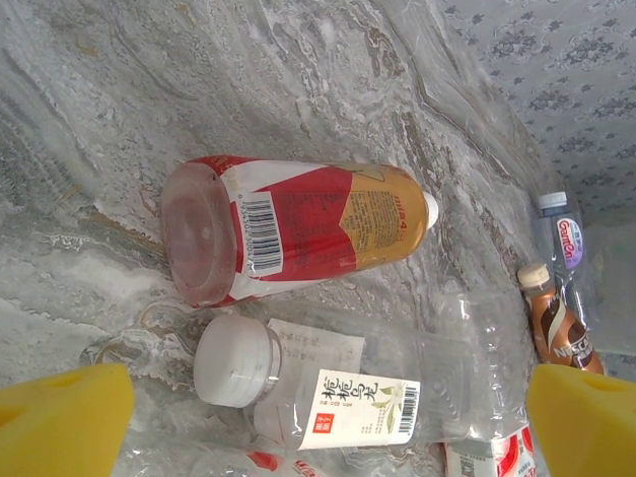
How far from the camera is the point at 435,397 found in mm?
306

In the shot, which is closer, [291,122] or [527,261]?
[291,122]

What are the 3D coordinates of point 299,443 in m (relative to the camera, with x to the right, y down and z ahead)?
(-0.008, 0.095, 0.184)

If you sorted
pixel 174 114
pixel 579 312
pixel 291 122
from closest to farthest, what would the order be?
1. pixel 174 114
2. pixel 291 122
3. pixel 579 312

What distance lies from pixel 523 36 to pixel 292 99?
14.39 inches

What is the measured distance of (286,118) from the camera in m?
0.261

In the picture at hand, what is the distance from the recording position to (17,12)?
16.8cm

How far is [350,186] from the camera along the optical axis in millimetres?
196

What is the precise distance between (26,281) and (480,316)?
374 mm

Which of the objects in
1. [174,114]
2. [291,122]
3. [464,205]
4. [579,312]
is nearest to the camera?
[174,114]

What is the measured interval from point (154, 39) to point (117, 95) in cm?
4.1

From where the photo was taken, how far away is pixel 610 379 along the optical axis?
0.079m

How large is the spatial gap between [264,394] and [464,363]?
228 mm

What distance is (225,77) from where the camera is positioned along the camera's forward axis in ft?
0.767

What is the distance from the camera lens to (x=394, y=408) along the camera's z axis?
21.9cm

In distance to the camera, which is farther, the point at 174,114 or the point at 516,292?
the point at 516,292

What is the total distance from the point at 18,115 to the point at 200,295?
105 millimetres

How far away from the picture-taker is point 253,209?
15.5cm

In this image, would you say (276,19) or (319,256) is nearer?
(319,256)

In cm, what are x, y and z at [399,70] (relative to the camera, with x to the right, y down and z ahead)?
(7.4, -15.3, 36.0)

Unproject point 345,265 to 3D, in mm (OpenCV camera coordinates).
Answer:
(13, 13, 194)

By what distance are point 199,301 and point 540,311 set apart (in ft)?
1.403

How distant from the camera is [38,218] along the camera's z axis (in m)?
0.163
